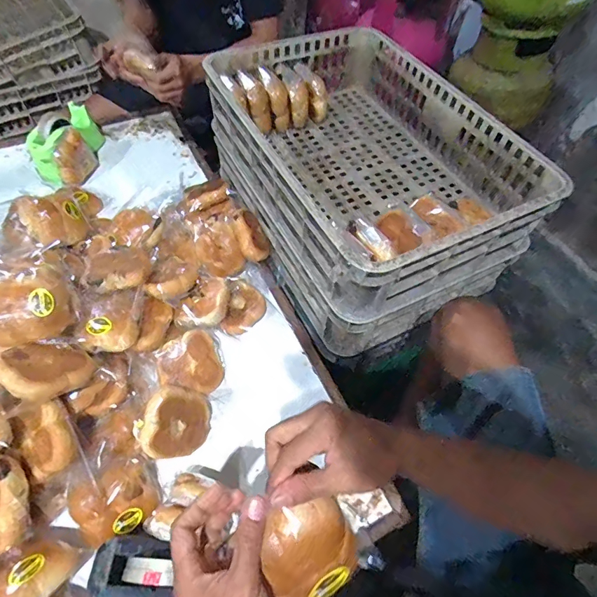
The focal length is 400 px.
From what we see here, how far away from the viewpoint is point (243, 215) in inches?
30.16

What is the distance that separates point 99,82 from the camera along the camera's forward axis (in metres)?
1.198

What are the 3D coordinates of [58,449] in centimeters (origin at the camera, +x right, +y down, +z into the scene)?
(-32.8, 20.6, 54.5)

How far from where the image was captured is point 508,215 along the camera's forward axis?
22.61 inches

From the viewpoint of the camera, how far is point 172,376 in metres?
0.683

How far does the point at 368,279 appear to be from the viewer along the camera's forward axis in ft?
1.750

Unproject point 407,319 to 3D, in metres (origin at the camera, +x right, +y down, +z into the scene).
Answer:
(0.193, 0.037, 0.708)

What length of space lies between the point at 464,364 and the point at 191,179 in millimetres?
768

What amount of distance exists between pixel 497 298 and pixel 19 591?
3.619 ft

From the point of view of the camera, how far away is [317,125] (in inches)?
34.32

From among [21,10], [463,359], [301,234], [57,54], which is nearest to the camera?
[463,359]

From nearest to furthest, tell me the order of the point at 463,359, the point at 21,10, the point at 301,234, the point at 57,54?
the point at 463,359
the point at 301,234
the point at 57,54
the point at 21,10

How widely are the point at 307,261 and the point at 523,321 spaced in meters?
0.698

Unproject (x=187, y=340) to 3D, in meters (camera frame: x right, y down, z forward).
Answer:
(-0.193, 0.074, 0.693)

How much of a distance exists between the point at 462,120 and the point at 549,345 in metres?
0.645

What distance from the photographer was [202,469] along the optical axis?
651 mm

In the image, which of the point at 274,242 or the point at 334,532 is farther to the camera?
the point at 274,242

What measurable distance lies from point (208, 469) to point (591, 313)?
1.040 meters

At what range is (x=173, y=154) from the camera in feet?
3.439

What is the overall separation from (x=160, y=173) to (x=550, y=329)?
108.7 cm

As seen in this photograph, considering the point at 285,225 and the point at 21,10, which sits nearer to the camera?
the point at 285,225

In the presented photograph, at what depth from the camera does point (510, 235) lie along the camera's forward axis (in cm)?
64.2

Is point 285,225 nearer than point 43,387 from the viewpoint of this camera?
No
